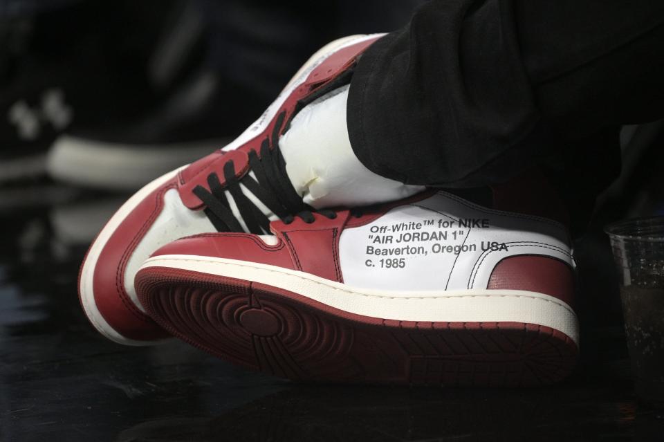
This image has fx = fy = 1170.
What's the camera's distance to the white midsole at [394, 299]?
79.6 cm.
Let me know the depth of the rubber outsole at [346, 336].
79.0 cm.
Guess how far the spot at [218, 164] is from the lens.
90.0 cm.
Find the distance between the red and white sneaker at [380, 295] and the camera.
80.0 cm.
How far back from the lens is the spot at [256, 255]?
81.6 cm.
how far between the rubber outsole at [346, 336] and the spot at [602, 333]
21.4 cm.
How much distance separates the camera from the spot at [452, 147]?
76.3 cm.
